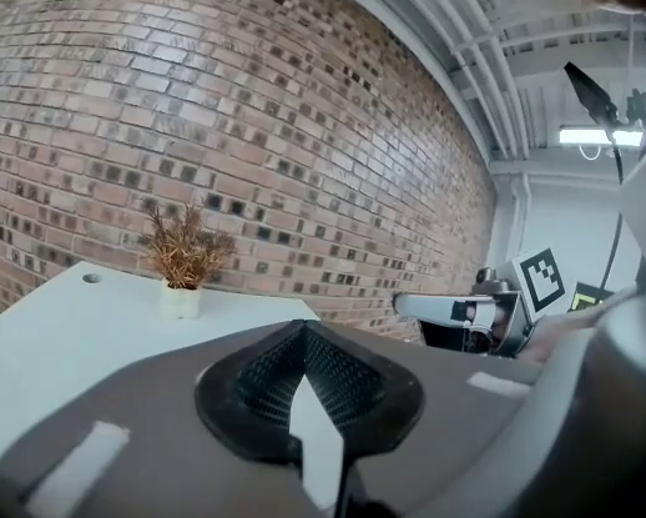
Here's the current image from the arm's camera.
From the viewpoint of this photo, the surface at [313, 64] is 50.9 cm away.
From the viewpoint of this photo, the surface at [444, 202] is 124.7 cm away.
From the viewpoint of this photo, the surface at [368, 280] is 97.2 cm away.
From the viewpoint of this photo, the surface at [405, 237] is 105.9 cm away.
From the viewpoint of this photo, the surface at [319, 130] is 61.1 cm away.
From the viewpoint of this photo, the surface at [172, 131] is 36.6 cm away.
